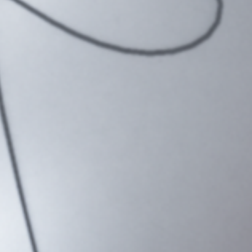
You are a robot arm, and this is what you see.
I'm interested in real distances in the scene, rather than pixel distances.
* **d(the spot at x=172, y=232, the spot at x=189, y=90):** 112 millimeters
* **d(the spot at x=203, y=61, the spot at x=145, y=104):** 52 millimeters
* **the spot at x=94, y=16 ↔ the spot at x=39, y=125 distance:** 82 millimeters
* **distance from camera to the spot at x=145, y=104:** 264 millimeters
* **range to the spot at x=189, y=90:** 269 millimeters
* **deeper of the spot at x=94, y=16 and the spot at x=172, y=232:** the spot at x=172, y=232
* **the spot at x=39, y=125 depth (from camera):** 251 millimeters
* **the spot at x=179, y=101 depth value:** 269 millimeters
